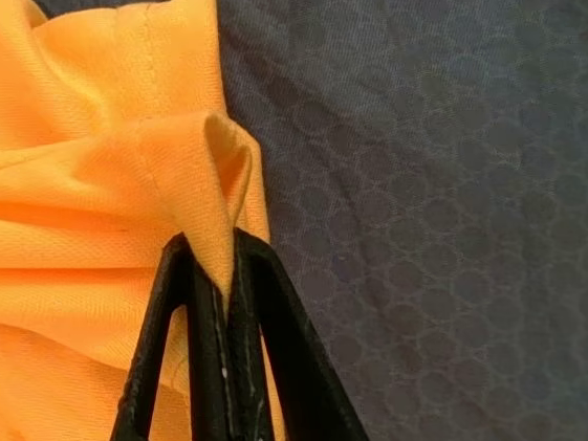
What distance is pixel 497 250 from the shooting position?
15.0 centimetres

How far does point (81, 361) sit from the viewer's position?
0.495 ft

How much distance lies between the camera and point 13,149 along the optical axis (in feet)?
0.477

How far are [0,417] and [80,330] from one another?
37mm

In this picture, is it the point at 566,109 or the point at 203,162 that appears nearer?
the point at 203,162

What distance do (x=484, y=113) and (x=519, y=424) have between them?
0.066m

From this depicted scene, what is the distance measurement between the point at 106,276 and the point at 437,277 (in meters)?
0.070

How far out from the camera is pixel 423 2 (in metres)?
0.154

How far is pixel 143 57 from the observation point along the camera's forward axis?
0.457ft

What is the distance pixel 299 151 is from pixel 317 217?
0.015m

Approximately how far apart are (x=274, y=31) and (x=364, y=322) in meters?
0.067

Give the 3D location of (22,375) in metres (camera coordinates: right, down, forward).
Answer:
(-0.065, 0.037, 0.151)

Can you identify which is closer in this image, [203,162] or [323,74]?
[203,162]

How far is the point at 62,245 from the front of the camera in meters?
0.137

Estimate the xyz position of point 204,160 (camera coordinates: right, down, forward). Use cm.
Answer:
(-1.6, -1.1, 12.1)

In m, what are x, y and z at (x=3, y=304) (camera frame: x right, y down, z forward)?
(-0.065, 0.019, 0.142)

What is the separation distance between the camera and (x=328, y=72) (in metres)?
0.153

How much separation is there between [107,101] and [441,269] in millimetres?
79

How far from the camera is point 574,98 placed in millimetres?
153

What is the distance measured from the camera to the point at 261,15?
15.5cm
